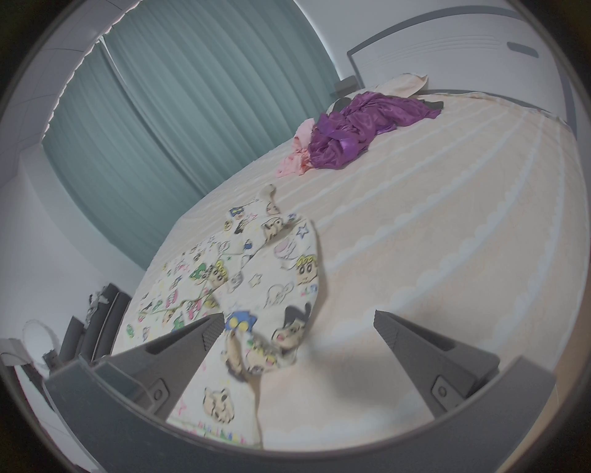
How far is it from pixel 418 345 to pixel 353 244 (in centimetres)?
14.3

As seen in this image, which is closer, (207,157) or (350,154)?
(350,154)

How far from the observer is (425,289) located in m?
0.11

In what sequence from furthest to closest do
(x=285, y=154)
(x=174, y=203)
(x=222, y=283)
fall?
(x=174, y=203), (x=285, y=154), (x=222, y=283)

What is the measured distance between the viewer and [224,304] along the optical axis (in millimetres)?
211

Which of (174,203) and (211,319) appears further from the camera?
(174,203)

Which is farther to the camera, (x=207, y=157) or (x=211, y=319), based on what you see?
(x=207, y=157)

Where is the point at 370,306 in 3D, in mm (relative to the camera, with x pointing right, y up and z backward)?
(68, -63, -129)

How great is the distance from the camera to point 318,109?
1.31 m

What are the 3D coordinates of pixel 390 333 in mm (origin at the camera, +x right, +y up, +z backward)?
(54, -55, -74)

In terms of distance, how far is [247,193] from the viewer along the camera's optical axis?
556 mm

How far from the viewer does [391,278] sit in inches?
5.37

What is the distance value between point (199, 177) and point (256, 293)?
161.1 cm

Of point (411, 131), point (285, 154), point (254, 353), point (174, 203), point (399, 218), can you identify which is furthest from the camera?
point (174, 203)

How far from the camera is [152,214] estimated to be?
143.9 cm

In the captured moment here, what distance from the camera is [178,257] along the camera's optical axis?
1.621 ft

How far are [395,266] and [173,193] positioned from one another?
193.3 centimetres

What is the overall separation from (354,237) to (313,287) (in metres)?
0.09

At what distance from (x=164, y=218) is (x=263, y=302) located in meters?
2.01

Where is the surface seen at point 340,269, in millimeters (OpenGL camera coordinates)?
(51, -36, -173)

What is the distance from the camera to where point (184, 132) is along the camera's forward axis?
3.593 feet

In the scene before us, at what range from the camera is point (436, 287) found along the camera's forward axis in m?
0.11

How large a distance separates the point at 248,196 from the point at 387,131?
18.96 inches
